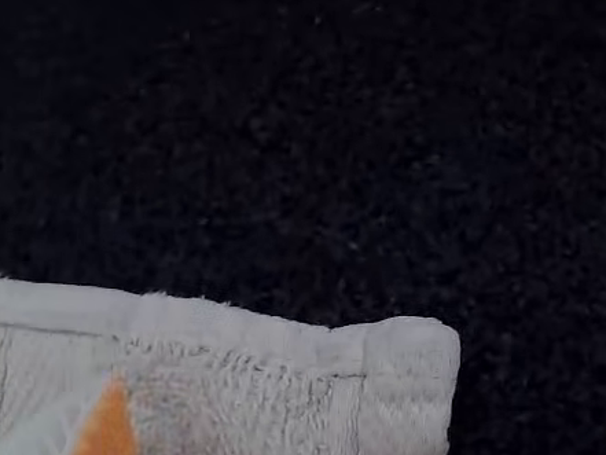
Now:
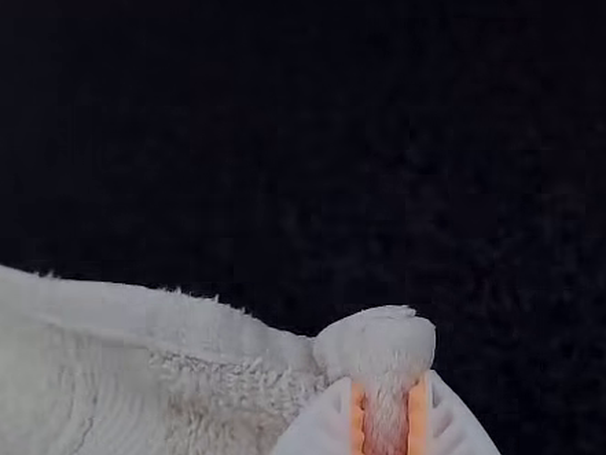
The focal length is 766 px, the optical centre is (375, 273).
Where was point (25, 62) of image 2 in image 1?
out of view
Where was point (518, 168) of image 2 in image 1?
[383, 138]
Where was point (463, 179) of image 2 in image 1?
[315, 154]
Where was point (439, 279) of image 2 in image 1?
[283, 278]
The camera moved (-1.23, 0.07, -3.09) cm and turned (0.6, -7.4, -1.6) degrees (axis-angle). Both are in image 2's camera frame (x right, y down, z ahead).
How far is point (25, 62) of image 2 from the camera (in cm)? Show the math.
In image 1: out of view, so can't triangulate
Estimated depth ≈ 22.0 cm
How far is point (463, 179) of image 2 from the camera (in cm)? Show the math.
In image 1: (315, 154)
Lens distortion: small
Without the rotation = (315, 154) rotated by (-0.6, 7.4, 1.6) degrees = (417, 162)
Parallax in x = 417 - 463 = -46 px
Pixels from centre = 417 - 375 = 42 px
Depth = (focal length × move right - pixels from centre × move ahead) / parallax = (766 × (-1.23) - 42 × (-3.09)) / (-46) = (-942.18 - (-129.78)) / (-46) = -812.4 / (-46) = 17.7 cm
